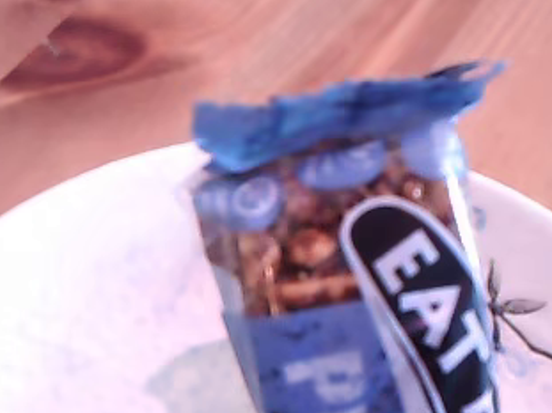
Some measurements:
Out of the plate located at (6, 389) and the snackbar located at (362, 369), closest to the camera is the snackbar.
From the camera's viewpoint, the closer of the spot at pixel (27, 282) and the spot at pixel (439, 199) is the spot at pixel (439, 199).
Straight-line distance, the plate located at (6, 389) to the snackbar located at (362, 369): 99 mm.
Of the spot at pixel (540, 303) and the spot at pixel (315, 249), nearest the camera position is the spot at pixel (315, 249).
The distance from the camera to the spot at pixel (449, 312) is 108 mm.
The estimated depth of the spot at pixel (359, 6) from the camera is 247 mm.
